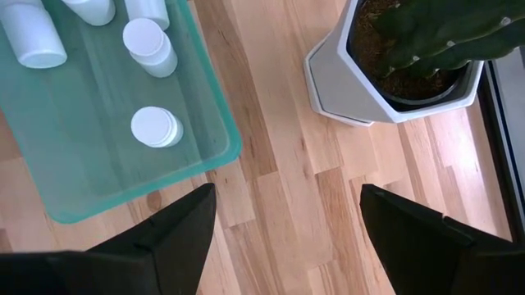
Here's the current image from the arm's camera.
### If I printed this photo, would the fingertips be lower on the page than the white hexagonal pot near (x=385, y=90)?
yes

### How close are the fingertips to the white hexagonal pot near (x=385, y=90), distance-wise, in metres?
0.169

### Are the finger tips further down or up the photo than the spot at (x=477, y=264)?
up

